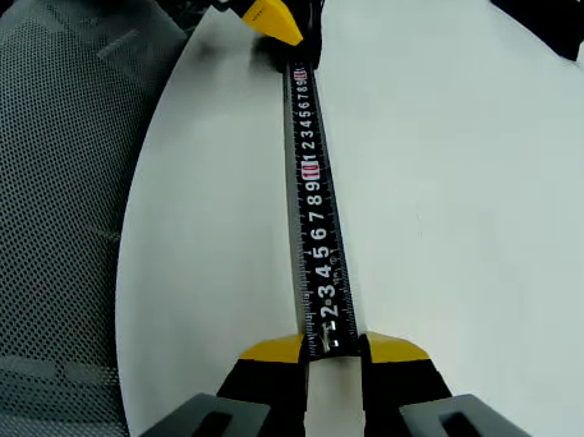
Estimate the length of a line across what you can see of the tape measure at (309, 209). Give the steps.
Physical span ≈ 2.4 cm
Edge pixels: (291, 212), (335, 205)
Span in pixels = √((335 − 291)² + (212 − 205)²) = 45 px
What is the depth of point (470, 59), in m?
0.243
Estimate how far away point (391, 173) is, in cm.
17.1
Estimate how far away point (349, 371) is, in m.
0.118
